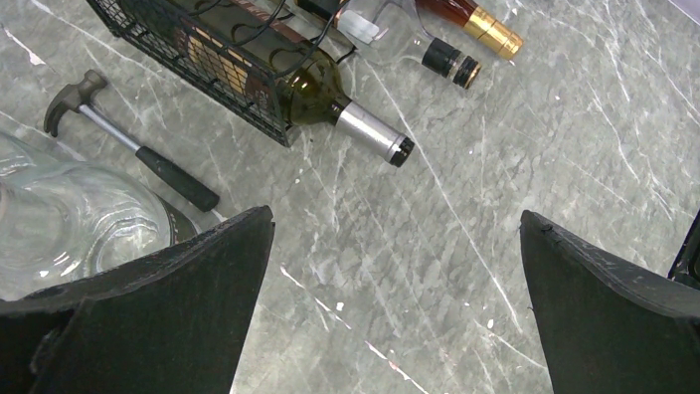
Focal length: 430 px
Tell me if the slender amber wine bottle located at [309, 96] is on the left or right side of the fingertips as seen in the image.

left

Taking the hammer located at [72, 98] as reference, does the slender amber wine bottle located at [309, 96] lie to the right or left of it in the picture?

right

